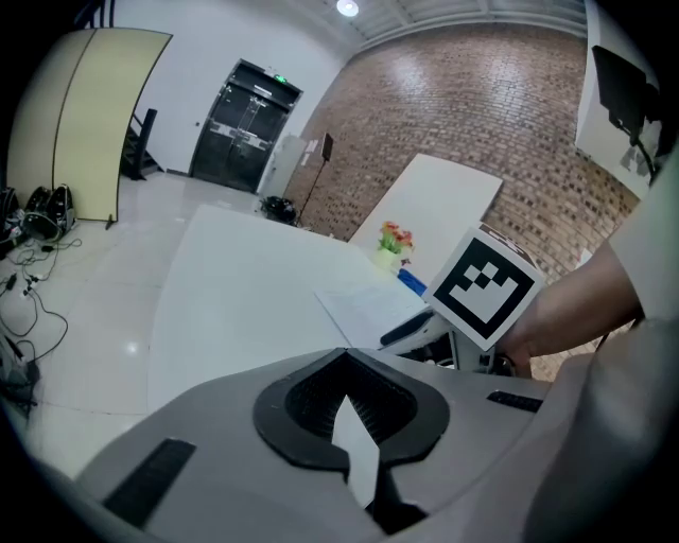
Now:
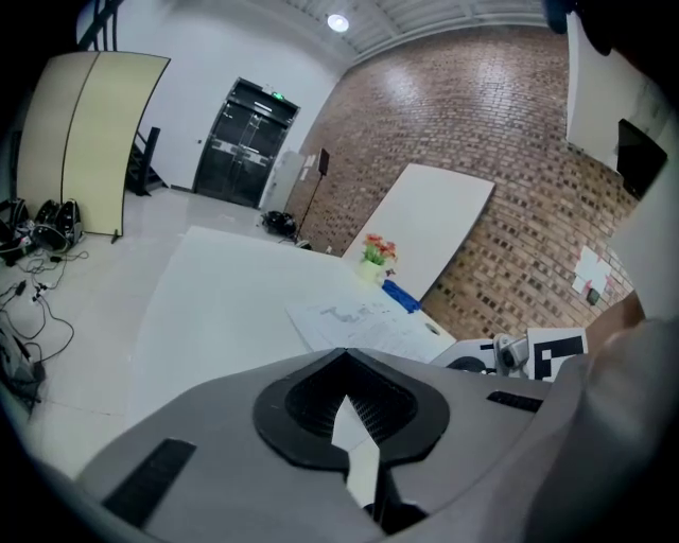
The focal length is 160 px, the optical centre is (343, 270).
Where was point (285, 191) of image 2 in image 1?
[285, 176]
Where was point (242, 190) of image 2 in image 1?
[240, 174]
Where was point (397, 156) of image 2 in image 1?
[405, 145]
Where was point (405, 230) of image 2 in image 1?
[413, 220]
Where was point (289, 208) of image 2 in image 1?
[288, 193]
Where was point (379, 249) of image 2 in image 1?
[395, 238]
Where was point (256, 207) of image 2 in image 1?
[254, 192]
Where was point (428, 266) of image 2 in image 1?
[434, 258]
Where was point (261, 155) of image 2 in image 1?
[260, 139]
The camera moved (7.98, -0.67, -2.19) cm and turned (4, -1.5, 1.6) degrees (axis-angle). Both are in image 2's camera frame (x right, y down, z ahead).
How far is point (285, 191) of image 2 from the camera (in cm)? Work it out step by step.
In image 1: (285, 176)
Lens distortion: too large to triangulate
Estimated depth ≈ 380.5 cm
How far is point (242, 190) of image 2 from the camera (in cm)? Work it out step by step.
In image 1: (240, 174)
Lens distortion: too large to triangulate
Estimated depth ≈ 393.3 cm
